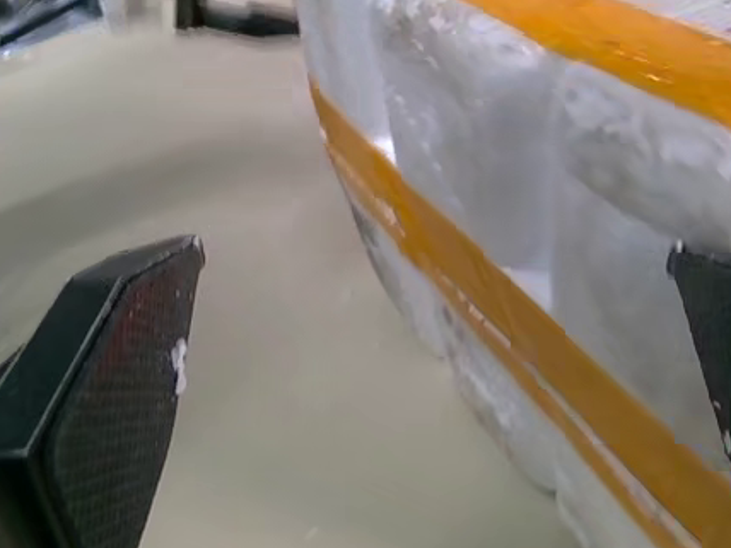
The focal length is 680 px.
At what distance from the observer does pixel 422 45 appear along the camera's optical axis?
155 mm

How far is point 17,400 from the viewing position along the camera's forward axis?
0.061 meters

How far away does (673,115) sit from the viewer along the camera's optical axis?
10.3 cm

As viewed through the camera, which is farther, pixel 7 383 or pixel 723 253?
pixel 723 253

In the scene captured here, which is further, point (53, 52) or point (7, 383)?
point (53, 52)

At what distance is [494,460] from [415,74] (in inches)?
7.45

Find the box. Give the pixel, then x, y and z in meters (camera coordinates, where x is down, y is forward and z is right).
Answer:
[571,123], at (-0.027, 0.120, 0.037)

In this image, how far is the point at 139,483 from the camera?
77 millimetres

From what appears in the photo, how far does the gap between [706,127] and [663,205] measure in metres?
0.015

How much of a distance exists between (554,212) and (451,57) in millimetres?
40

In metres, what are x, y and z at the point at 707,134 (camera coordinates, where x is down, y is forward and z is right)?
(-0.021, 0.099, 0.050)

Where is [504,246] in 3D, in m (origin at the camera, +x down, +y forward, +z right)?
(-0.007, 0.169, 0.035)

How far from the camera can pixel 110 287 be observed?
7.4 cm

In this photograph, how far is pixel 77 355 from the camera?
65mm

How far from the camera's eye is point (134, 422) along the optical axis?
7.6 centimetres

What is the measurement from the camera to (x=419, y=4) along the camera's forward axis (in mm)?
152

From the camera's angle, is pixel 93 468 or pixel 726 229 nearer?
pixel 93 468
